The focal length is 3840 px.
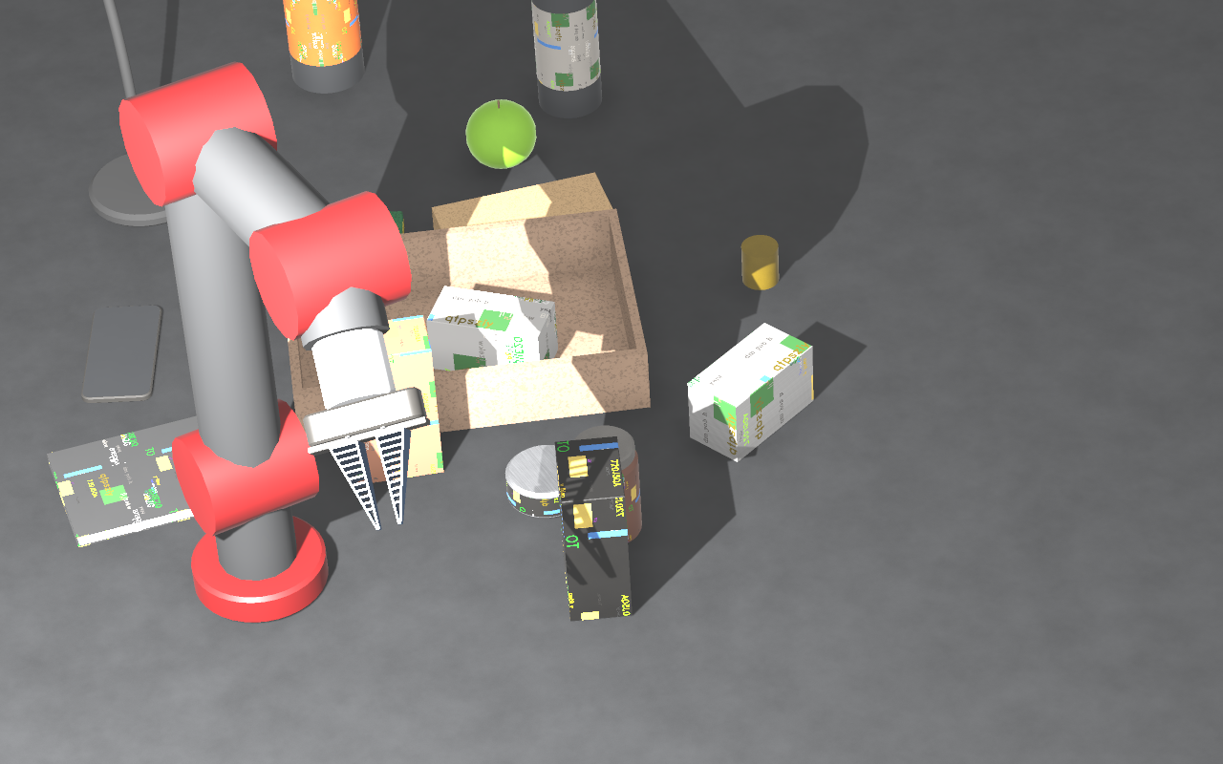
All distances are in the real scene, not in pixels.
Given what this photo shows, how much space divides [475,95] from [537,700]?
1040mm

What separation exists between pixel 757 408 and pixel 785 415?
0.063 m

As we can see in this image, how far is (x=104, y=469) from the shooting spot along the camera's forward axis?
4093 millimetres

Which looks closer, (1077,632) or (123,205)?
(1077,632)

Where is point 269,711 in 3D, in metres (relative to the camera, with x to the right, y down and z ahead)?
(-0.340, 0.328, 3.817)

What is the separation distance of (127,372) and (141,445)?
0.440 feet

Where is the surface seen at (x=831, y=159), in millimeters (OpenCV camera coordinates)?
(257, -260, 4478)

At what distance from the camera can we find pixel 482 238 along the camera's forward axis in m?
4.290

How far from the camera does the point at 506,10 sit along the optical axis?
15.576ft

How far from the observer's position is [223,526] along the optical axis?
383.3cm

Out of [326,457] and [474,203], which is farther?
[474,203]

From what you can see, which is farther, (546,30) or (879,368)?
(546,30)

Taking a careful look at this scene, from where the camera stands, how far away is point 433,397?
401.6cm

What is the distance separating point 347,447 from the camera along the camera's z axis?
3497mm

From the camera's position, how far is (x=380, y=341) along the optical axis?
11.477 ft

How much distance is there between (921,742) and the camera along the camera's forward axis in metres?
3.741

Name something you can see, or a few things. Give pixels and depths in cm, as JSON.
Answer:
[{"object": "can", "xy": [534, 482], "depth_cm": 401.0}]

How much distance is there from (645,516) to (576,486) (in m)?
0.220
